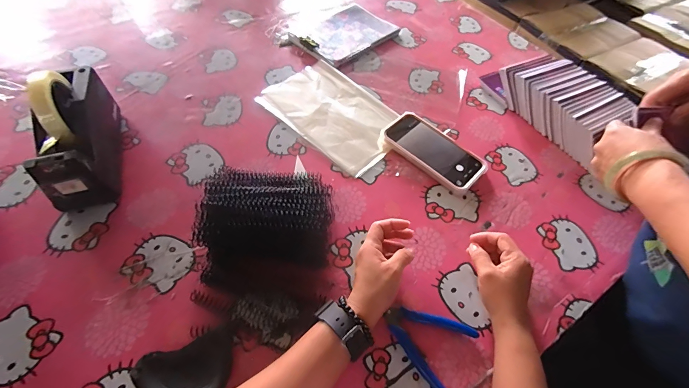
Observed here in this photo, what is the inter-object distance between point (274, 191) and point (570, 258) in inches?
16.91

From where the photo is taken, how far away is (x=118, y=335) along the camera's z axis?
382mm

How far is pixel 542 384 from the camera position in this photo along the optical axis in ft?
1.094

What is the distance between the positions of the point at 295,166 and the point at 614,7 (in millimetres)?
2052

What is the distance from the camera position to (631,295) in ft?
1.430

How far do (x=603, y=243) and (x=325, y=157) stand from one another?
1.436 feet

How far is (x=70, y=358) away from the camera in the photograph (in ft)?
1.206

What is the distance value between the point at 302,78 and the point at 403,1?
417 millimetres

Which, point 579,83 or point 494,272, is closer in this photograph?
point 494,272

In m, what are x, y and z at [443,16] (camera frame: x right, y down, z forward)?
(0.252, -0.451, 0.836)

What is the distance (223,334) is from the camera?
14.57 inches

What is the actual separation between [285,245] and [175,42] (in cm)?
57.1

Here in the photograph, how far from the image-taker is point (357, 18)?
0.785m

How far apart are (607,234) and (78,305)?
72.2 cm

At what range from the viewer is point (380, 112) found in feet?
2.038

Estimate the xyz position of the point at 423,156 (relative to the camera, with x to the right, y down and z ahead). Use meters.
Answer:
(0.133, -0.063, 0.553)

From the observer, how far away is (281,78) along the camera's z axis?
65.7cm

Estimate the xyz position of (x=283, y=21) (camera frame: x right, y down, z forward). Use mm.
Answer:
(-144, -404, 773)

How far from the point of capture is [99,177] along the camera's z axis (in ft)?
1.426

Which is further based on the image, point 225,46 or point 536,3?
point 536,3

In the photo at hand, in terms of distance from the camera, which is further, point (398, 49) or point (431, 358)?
point (398, 49)

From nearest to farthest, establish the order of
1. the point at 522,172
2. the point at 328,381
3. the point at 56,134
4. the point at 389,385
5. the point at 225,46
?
the point at 328,381
the point at 389,385
the point at 56,134
the point at 522,172
the point at 225,46

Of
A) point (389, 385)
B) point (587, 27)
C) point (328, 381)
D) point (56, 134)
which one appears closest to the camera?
point (328, 381)
